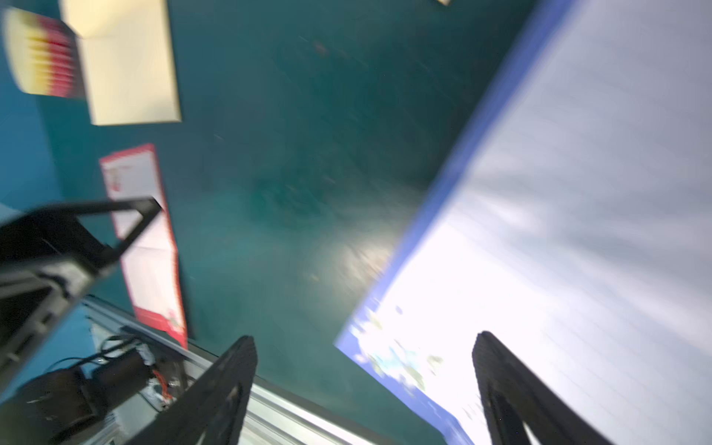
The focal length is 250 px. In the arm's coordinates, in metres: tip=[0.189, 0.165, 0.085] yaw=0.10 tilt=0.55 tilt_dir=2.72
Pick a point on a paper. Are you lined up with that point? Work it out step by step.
Paper: at (129, 167)
Spot straight below the gripper: (414, 270)
Gap right in the image ≈ -0.369 m
Gap up in the image ≈ 0.053 m
Image right, in the arm's axes = (cos(yaw), sin(yaw)) = (cos(0.10), sin(0.10)) = (0.995, 0.100)
Image up, in the arm's axes = (-sin(yaw), cos(yaw)) = (-0.100, 0.995)
Move = gap right * image right + gap up * image up = -0.369 * (0.995, 0.100) + 0.053 * (-0.100, 0.995) = (-0.372, 0.016) m
Goal = tip + move = (0.189, 0.165) + (-0.372, 0.016) = (-0.183, 0.181) m
Length of the move = sqrt((-0.372)^2 + 0.016^2) = 0.372 m
Lined up (within 0.02 m)? 0.372 >= 0.02, so no
